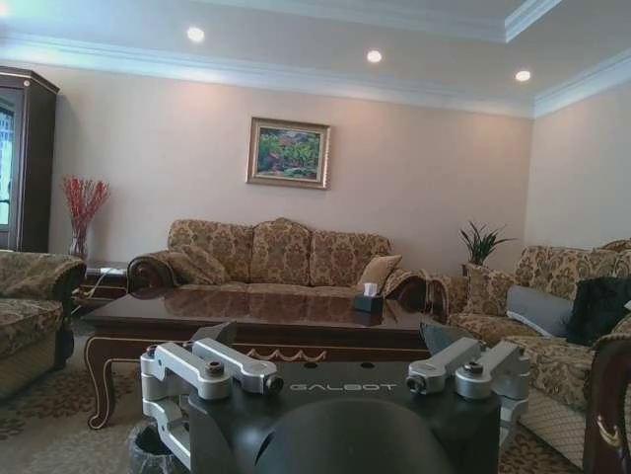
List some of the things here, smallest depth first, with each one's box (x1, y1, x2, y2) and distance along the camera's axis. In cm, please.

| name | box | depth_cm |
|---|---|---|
| floral patterned sofa | [428, 241, 631, 466] | 162.8 |
| floral patterned sofa | [0, 251, 86, 399] | 210.2 |
| tissue box | [353, 294, 384, 313] | 212.7 |
| gray cushion | [507, 286, 573, 337] | 217.3 |
| beige throw pillow | [462, 264, 518, 316] | 261.5 |
| wooden side table | [75, 260, 127, 310] | 284.8 |
| beige throw pillow | [164, 250, 213, 284] | 291.3 |
| beige throw pillow | [175, 244, 228, 284] | 299.8 |
| dark wooden cabinet | [0, 66, 58, 252] | 312.8 |
| beige throw pillow | [357, 255, 402, 294] | 325.2 |
| glass vase | [68, 228, 88, 260] | 339.9 |
| red dried branches | [62, 176, 110, 232] | 346.5 |
| floral patterned sofa | [128, 218, 428, 310] | 350.3 |
| green potted plant | [460, 221, 516, 276] | 375.4 |
| framed painting | [247, 118, 330, 190] | 378.7 |

